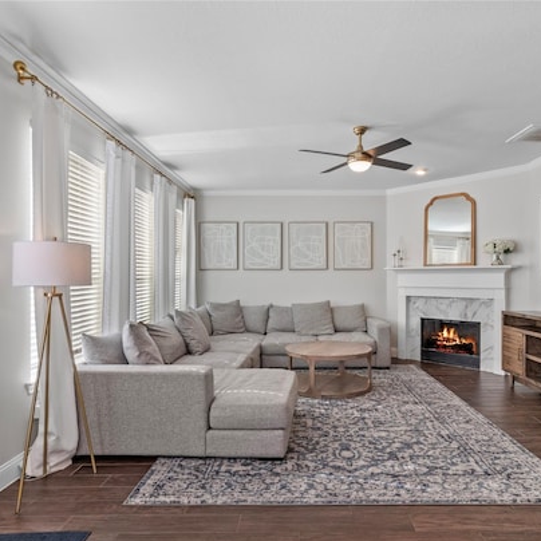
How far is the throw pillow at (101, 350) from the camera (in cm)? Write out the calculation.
Edge pixels: (81, 349), (123, 349)
True size ~ 32.4 cm
Apparent size = 123 - 81 = 42 px
Focal length ~ 420 px
Distance = focal length * true size / apparent size = 420 * 32.4 / 42 = 324.0 cm
